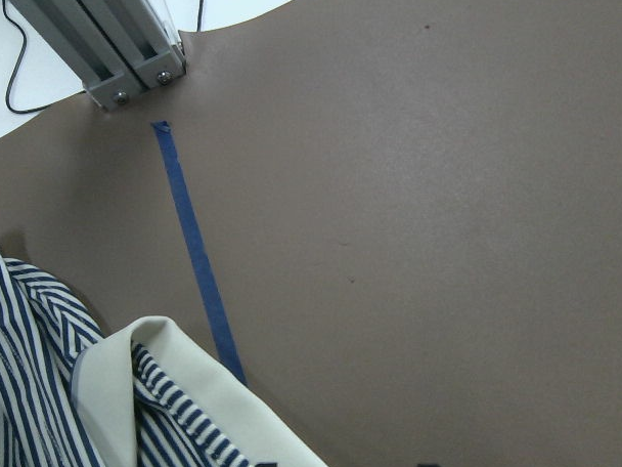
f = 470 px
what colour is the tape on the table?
Blue
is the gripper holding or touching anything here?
It isn't visibly holding anything; only two small dark tips show at the bottom edge.
How far from the camera would you say the spot at pixel (46,240) is?
11.9 in.
The spot at pixel (218,155) is how far from the camera?
11.8 in.
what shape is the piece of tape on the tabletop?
It's a long, narrow, nearly straight strip.
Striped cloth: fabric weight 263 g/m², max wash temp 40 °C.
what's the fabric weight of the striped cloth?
263 g/m²
Depth-wise, which is further back, the spot at pixel (79,48) or the spot at (183,398)?
The spot at pixel (79,48).
